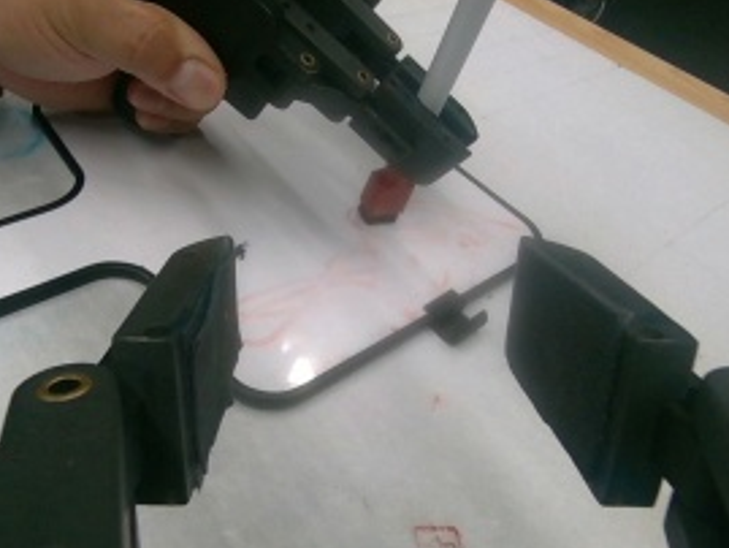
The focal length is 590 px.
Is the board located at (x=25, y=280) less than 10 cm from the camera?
no

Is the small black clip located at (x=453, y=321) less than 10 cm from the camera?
no

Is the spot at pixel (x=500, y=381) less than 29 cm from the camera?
yes

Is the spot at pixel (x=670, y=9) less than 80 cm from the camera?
no

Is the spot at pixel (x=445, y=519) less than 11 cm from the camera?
no

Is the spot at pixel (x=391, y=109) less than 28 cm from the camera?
yes

